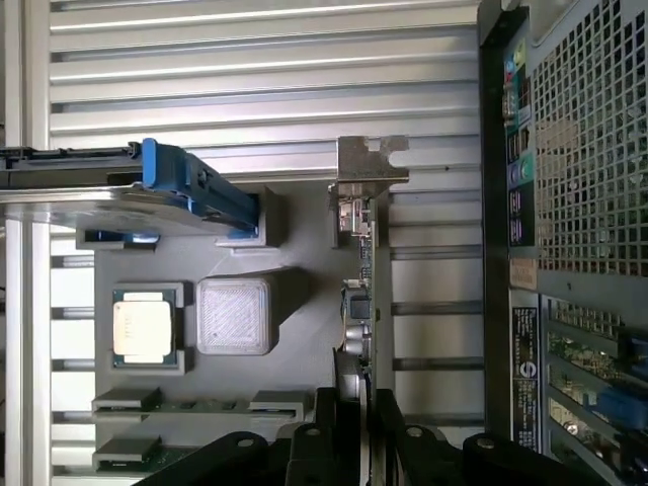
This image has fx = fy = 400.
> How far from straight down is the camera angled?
About 5°.
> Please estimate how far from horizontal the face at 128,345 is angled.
About 1°.
